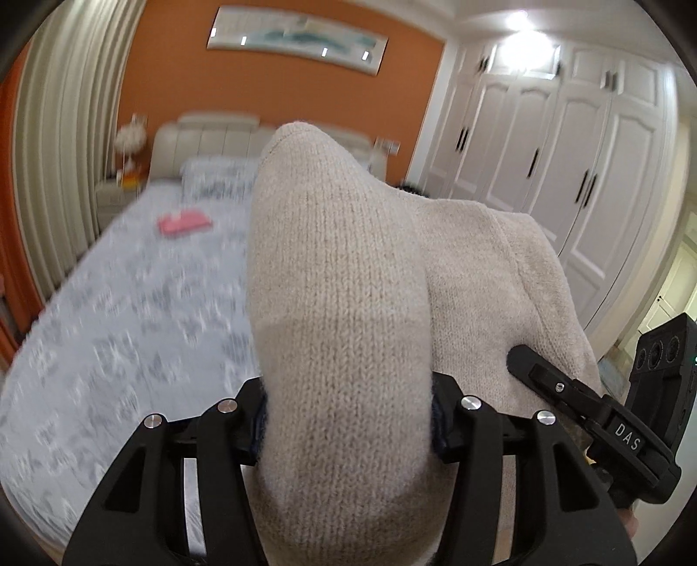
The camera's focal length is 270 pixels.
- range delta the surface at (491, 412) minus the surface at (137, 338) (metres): -0.43
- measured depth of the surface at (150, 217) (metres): 1.00
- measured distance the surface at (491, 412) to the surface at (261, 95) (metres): 2.18
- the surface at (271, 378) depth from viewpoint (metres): 0.09
